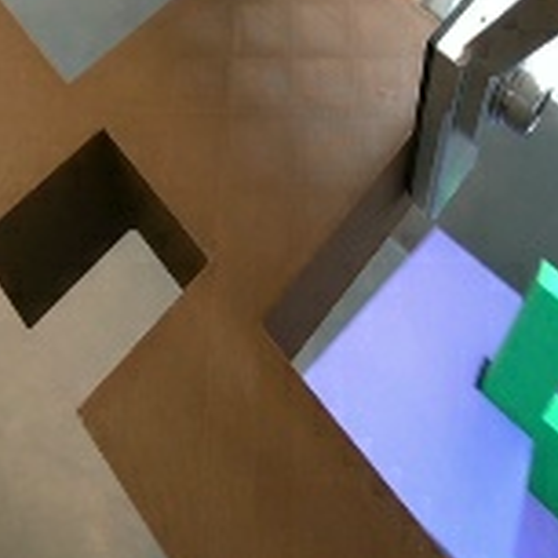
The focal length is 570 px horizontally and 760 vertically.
The range from the camera to the surface at x=173, y=129 is 4.7 inches.
When the surface at x=100, y=548 and the surface at x=31, y=114 are compared by camera distance, the farther is the surface at x=100, y=548.
In camera coordinates, the surface at x=118, y=85 has a depth of 4.9 inches.
The camera is separated from the surface at x=308, y=155 by 4.7 inches.
In the real scene, the surface at x=173, y=129 and the surface at x=118, y=85 are separated by 0.6 inches, point to point.
The surface at x=300, y=279 sits 4.3 inches from the camera.
The estimated depth of the surface at x=275, y=100 from the camera is 4.9 inches.
As the crow flies, the surface at x=100, y=548 to the surface at x=275, y=100 is 6.3 inches.
